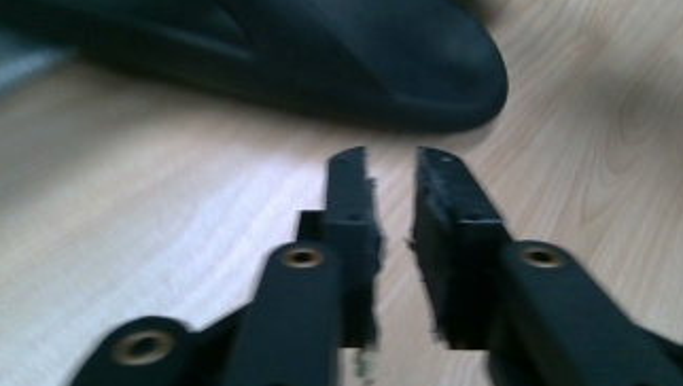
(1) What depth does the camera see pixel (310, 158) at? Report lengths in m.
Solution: 0.204 metres
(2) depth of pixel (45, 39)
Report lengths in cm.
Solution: 18.6 centimetres
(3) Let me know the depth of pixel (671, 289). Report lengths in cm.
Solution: 22.9 centimetres
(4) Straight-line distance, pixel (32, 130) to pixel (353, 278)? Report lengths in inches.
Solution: 6.1 inches
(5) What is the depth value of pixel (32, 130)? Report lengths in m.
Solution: 0.173 metres
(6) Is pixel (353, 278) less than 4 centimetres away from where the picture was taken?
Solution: no
